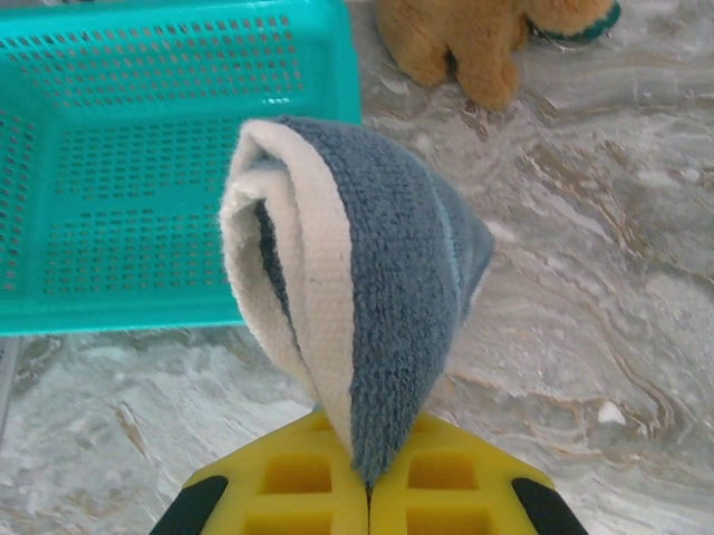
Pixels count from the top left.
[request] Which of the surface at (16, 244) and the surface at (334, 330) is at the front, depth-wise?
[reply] surface at (334, 330)
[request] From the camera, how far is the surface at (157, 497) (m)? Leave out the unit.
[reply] 0.363
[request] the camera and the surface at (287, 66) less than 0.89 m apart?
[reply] yes
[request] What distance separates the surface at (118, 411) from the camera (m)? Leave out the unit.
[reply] 0.380
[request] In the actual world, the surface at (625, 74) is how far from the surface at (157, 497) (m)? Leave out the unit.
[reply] 0.582
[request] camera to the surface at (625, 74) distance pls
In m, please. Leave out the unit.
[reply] 0.429
